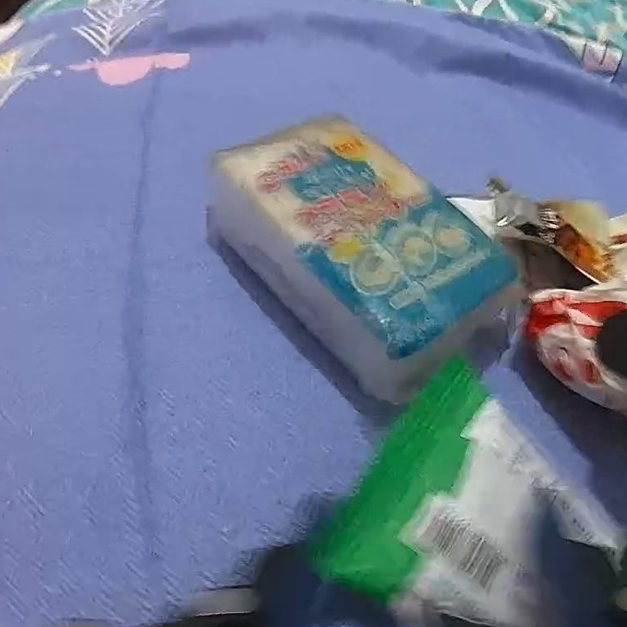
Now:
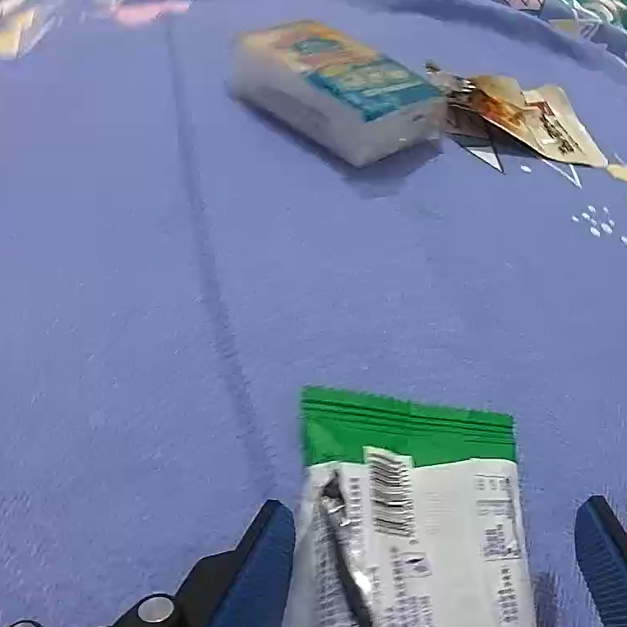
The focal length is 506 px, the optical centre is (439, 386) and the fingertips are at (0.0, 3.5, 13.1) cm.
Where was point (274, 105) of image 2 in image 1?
[266, 274]
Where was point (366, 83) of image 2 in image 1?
[400, 269]
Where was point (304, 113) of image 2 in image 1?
[306, 311]
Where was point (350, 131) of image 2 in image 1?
[372, 365]
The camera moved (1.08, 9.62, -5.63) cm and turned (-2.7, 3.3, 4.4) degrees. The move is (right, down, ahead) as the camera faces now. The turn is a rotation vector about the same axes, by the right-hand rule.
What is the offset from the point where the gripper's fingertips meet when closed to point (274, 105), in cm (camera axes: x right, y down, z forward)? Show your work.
In image 1: (266, 274)
Lens distortion: too large to triangulate
Depth ~ 20.5 cm
Right of the camera ~ -7.9 cm
Down from the camera ~ -13.4 cm
From the fingertips = (right, down, depth) - fingertips = (-7.9, -13.4, 20.5) - (0.0, 3.5, 13.1) = (-7.9, -16.9, 7.4) cm
Between the fingers? no
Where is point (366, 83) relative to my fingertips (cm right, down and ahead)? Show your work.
In image 1: (400, 269)
Lens distortion: too large to triangulate
Depth ~ 19.6 cm
Right of the camera ~ -3.3 cm
Down from the camera ~ -13.6 cm
From the fingertips = (right, down, depth) - fingertips = (-3.3, -13.6, 19.6) - (0.0, 3.5, 13.1) = (-3.3, -17.1, 6.5) cm
Between the fingers? no
